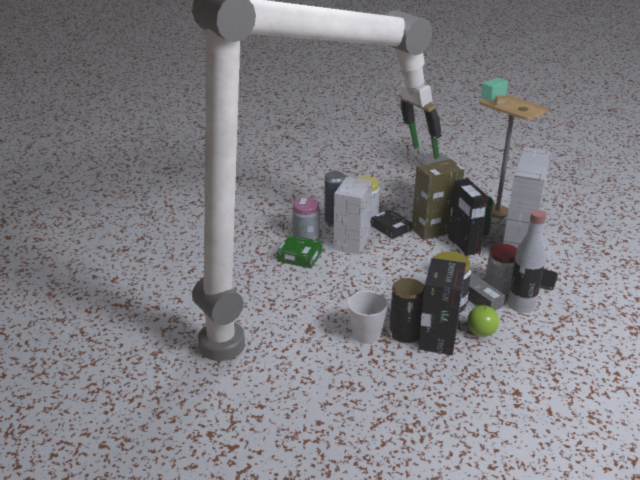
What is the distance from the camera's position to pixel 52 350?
145.5cm

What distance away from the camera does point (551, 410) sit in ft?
4.317

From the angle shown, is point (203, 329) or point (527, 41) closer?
point (203, 329)

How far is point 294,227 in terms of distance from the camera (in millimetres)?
1778

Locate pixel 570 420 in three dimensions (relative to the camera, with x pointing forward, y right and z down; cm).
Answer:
(129.6, 44.8, 32.3)

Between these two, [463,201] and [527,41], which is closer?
[463,201]

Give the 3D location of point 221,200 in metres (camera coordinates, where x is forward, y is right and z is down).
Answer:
(1.268, -0.172, -0.069)

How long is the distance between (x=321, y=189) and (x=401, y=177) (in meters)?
0.240

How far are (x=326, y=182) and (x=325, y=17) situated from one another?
1.965 ft

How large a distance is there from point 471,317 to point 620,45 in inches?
83.72

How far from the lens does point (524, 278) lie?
1508 millimetres

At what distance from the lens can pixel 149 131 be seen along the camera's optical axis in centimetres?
234.9

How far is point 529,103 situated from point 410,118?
36.7 centimetres

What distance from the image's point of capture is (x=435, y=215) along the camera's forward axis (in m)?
1.770

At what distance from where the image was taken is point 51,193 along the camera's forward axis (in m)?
2.002

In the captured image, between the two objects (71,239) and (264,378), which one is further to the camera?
(71,239)

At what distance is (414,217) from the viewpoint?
1813 mm

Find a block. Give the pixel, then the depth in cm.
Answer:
(494, 88), 175.1 cm
